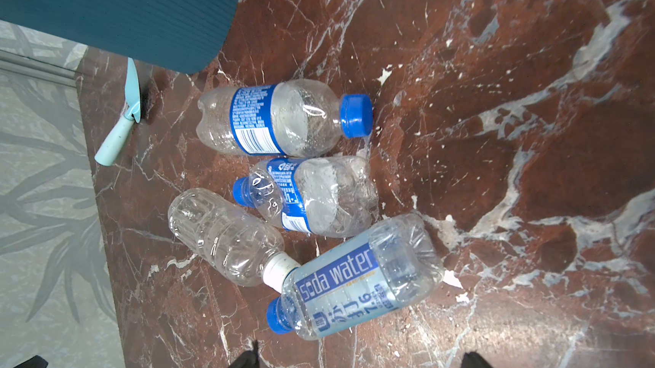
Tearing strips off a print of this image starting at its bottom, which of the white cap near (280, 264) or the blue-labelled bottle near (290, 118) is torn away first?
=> the white cap
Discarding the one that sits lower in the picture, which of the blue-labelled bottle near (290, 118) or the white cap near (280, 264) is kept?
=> the blue-labelled bottle
